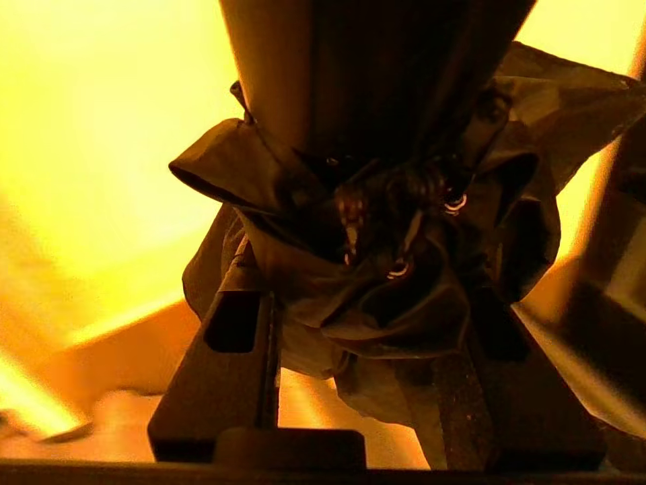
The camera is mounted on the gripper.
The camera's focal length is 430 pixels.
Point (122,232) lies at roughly 0.351 m from the camera.
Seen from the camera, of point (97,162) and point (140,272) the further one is point (140,272).
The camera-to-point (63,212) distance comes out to 0.316 m.
